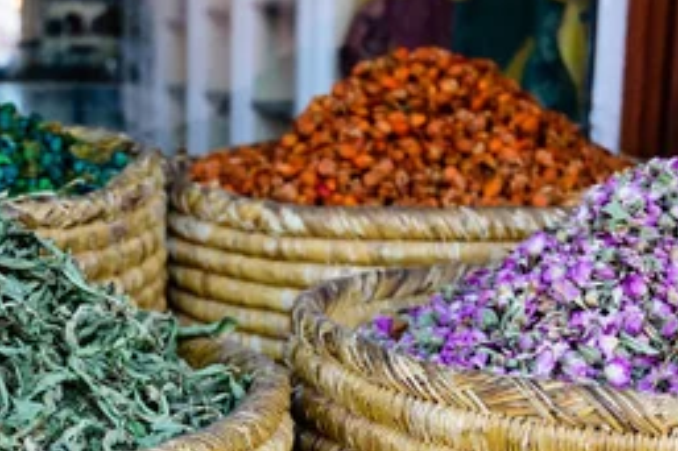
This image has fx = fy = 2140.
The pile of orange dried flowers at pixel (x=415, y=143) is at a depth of 2.12 m.
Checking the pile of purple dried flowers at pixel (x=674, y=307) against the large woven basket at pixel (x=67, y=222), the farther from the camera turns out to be the large woven basket.
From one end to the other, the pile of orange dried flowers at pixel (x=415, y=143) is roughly 0.43 m.
